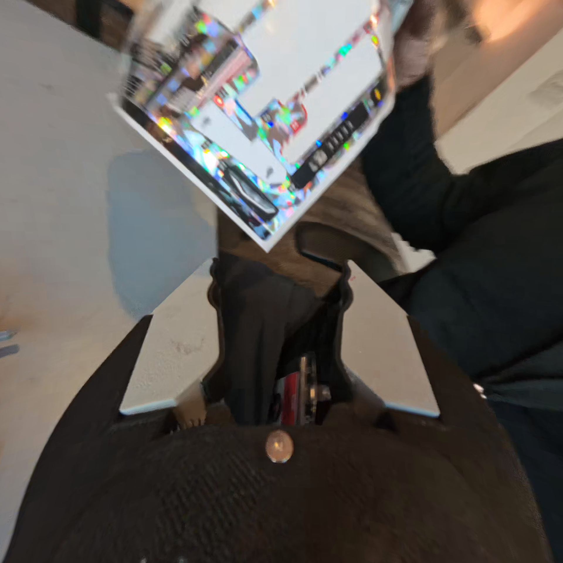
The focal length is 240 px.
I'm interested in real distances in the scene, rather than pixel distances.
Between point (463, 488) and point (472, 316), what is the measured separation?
0.669 ft

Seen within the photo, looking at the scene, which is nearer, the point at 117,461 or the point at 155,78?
the point at 117,461

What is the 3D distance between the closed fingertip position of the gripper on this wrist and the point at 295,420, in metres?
0.161

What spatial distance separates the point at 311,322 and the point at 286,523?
0.823 feet

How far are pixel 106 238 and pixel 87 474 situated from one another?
0.526ft

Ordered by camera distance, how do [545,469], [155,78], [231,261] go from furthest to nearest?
[231,261]
[545,469]
[155,78]

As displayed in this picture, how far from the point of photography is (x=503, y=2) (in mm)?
4064

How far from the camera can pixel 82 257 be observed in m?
0.152

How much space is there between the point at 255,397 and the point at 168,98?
0.733 ft

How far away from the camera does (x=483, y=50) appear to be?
4.301m

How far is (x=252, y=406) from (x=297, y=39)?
0.244 m

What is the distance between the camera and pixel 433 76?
188.91 inches

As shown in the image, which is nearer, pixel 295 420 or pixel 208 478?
pixel 208 478

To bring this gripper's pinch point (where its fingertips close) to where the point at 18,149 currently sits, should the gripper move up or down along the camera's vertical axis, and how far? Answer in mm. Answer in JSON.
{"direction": "up", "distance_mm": 77}

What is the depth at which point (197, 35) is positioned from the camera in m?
0.076

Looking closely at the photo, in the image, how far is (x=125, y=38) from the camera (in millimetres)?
1383

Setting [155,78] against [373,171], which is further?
[373,171]

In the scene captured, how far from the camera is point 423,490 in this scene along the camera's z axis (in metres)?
0.044

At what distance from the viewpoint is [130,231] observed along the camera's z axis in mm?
179

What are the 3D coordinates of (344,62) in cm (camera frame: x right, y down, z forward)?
(2.6, -8.8, 9.5)

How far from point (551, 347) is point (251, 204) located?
8.76 inches

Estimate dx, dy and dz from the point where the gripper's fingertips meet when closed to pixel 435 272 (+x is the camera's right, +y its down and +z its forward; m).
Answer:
(0.160, 0.006, 0.093)

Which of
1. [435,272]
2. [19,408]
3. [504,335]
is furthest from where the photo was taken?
[435,272]

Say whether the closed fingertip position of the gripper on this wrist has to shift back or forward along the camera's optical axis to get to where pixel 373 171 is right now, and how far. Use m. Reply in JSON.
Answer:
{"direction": "forward", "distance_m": 0.166}

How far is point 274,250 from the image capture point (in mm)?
1346

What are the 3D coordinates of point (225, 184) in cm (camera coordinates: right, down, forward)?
(-2.1, -3.6, 8.7)

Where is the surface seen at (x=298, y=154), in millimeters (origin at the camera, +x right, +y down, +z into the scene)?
(7, -51, 95)
